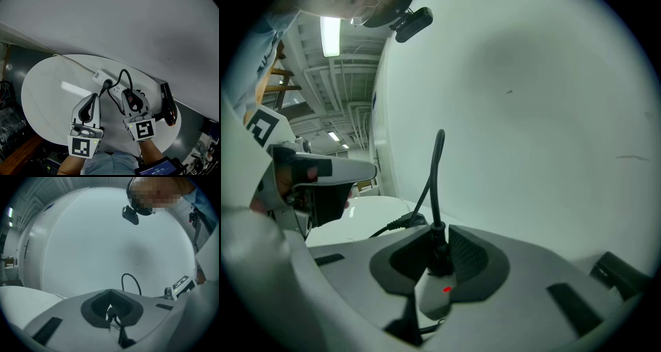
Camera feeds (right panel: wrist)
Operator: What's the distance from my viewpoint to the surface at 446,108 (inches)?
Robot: Looks like 7.8in.
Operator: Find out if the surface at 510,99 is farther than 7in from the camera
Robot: no
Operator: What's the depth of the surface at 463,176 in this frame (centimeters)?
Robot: Roughly 21.7cm from the viewpoint.
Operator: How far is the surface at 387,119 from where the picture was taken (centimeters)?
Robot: About 54.9cm.
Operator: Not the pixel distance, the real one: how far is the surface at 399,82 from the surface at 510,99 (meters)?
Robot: approx 0.478m
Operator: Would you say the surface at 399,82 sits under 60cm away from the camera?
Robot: yes
